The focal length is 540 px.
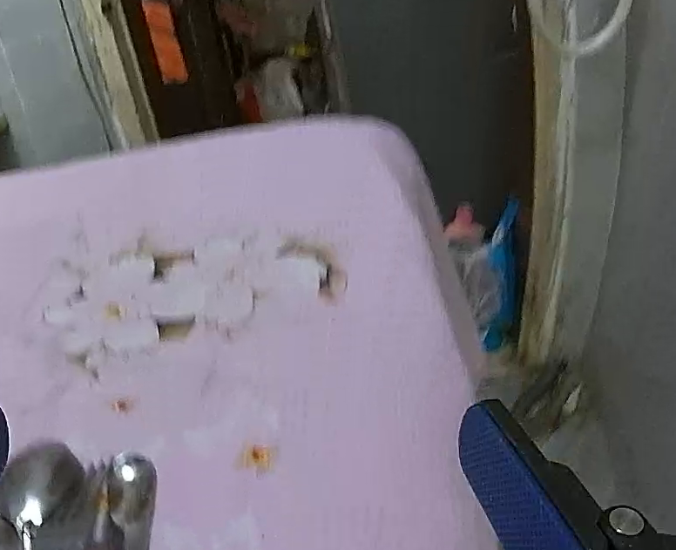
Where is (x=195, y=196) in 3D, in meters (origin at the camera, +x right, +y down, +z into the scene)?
(-0.110, -0.061, 0.402)

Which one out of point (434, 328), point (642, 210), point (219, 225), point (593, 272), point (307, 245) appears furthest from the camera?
point (593, 272)

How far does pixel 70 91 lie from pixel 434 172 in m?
0.84

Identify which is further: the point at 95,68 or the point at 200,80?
the point at 200,80

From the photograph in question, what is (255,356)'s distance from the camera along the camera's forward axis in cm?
25.2

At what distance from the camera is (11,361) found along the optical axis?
0.27m

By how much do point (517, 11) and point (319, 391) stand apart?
0.84 meters

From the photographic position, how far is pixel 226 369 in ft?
0.81

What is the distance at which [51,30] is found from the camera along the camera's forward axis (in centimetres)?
70.5

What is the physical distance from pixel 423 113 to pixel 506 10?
313 millimetres

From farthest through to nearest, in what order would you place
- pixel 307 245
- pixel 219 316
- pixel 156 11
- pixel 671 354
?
pixel 156 11 → pixel 671 354 → pixel 307 245 → pixel 219 316

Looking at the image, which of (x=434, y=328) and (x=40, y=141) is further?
(x=40, y=141)

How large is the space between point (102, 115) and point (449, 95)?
75.2 centimetres

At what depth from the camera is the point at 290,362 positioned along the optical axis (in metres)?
0.25

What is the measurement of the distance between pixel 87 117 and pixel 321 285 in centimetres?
70.2

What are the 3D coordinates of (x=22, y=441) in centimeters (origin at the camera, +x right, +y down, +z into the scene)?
(-14.5, 8.2, 21.3)

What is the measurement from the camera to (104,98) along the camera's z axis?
0.78 m

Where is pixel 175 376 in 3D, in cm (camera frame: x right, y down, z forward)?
(-7.7, 4.9, 24.6)

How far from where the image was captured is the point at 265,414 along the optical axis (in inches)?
8.73

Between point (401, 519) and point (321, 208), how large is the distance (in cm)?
22.9

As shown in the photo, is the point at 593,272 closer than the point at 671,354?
No

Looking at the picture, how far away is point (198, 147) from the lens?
467 mm

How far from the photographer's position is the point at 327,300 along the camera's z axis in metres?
0.28
